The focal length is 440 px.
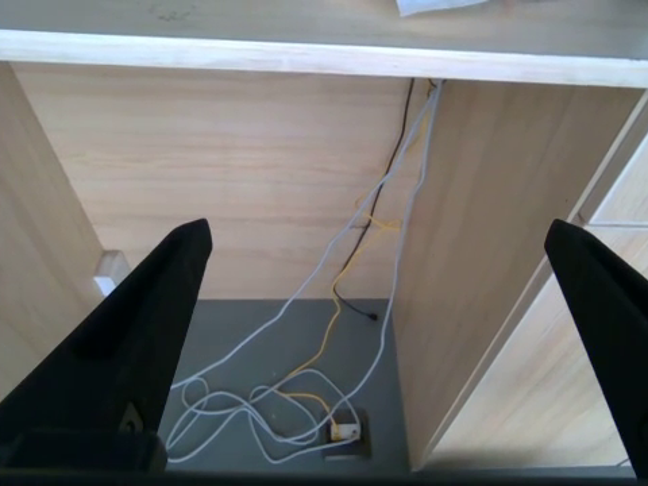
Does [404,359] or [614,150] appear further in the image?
[404,359]

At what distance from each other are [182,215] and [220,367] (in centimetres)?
39.5

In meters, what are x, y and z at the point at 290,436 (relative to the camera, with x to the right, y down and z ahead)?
(-0.075, 0.451, 1.045)

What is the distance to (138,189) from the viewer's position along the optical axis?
3.262ft

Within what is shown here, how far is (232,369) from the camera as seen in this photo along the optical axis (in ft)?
3.760

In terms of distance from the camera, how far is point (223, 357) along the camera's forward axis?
3.828ft

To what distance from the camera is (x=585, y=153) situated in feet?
1.245

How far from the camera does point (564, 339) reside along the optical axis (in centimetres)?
52.0

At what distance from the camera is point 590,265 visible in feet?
0.344

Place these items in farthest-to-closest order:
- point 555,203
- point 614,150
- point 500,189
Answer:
point 500,189, point 555,203, point 614,150

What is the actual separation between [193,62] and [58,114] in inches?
29.44

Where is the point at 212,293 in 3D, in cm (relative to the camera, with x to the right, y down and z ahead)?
(-30.3, 14.1, 125.9)

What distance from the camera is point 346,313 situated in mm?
1236

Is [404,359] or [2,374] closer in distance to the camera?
[2,374]

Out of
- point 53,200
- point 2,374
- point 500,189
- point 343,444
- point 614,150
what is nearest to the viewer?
point 614,150

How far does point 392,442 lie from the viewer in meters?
1.038

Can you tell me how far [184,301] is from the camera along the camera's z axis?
0.372 feet

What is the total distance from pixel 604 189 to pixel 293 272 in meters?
0.897

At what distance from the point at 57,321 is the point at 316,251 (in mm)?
569

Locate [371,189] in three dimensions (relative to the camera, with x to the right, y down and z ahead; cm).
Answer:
(10.7, -11.5, 98.2)

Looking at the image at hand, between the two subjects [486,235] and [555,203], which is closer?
[555,203]

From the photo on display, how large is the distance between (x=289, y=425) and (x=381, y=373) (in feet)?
0.849

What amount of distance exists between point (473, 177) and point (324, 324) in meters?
0.685
